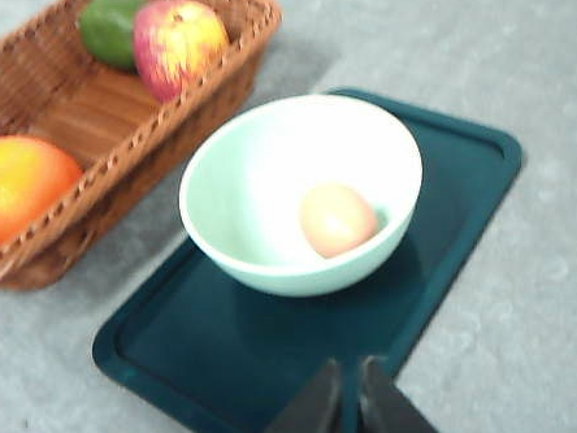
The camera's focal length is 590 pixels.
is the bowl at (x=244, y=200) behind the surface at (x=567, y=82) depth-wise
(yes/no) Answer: no
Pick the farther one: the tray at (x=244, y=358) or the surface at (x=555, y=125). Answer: The surface at (x=555, y=125), it's more distant.
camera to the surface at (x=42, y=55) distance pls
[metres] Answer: The depth is 0.487 metres.
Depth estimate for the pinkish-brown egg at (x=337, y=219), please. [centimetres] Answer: It's 33.8 centimetres away.
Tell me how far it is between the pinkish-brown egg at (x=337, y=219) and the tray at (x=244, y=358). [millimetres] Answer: About 94 millimetres, straight-line.
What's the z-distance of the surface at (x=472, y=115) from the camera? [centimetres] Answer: 42.4 centimetres.
